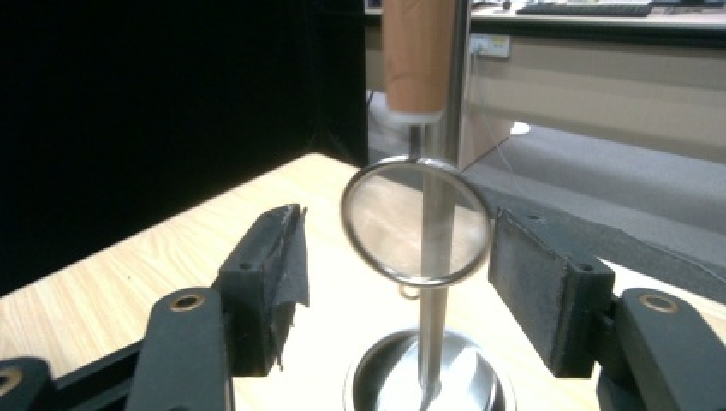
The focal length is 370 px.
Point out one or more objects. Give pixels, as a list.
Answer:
- ring (415,221)

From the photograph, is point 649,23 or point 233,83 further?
point 233,83

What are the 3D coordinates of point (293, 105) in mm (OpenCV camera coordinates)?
(-267, -399, 1462)

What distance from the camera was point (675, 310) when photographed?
0.06 m

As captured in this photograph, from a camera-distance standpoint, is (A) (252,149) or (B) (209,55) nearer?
(B) (209,55)

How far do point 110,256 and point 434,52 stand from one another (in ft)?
1.88

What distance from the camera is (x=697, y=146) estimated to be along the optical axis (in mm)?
1297

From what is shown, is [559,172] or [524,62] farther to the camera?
[559,172]

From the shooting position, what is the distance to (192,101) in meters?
1.12

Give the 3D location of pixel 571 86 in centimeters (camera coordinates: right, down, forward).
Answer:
(83.9, -48.1, 147.8)

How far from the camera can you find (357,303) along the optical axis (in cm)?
42.0

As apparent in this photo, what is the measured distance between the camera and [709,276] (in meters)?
1.33

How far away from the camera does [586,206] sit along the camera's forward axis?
172.1cm

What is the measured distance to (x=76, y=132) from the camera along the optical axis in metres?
0.90

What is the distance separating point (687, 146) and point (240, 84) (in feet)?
5.19

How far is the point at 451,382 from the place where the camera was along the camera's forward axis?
0.33 m

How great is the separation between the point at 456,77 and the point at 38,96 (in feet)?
3.33

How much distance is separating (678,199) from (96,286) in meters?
2.20
